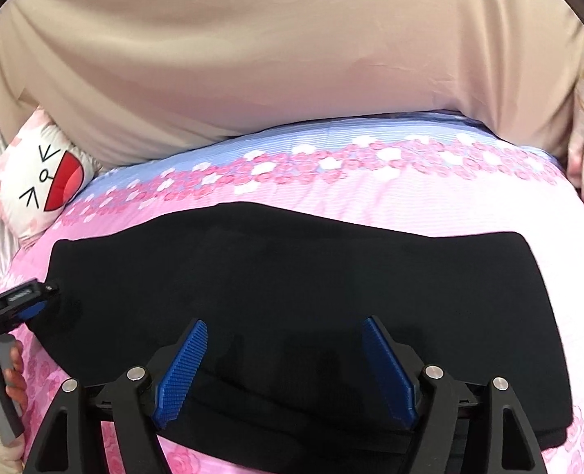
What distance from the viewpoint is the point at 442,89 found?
34.6 centimetres

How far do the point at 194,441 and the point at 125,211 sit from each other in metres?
0.429

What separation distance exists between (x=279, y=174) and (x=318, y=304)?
248 mm

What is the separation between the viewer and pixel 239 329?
180mm

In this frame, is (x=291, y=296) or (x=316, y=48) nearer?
(x=291, y=296)

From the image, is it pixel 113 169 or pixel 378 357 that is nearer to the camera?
pixel 378 357

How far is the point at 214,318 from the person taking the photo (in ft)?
0.624

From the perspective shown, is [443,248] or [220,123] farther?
[220,123]

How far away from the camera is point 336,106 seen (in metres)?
0.419

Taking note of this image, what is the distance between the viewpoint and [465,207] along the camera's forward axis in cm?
25.6

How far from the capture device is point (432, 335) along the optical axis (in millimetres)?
148

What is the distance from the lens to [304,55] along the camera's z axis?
32.1 centimetres

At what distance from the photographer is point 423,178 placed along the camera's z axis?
1.015ft

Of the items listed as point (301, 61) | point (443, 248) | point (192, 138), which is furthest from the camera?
point (192, 138)

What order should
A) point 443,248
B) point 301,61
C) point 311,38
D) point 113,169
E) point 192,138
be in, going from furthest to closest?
point 113,169
point 192,138
point 301,61
point 311,38
point 443,248

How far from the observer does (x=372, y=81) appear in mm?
356

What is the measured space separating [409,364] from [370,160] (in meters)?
0.340

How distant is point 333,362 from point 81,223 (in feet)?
1.986

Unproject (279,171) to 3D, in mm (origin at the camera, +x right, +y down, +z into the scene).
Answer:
(-19, -103, 388)

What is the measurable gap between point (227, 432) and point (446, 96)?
0.568m

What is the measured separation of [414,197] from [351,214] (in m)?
0.087

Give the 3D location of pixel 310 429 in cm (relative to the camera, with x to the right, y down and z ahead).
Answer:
(1.2, 11.5, 12.0)

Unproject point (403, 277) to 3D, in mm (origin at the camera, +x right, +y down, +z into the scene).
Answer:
(89, 31, 186)
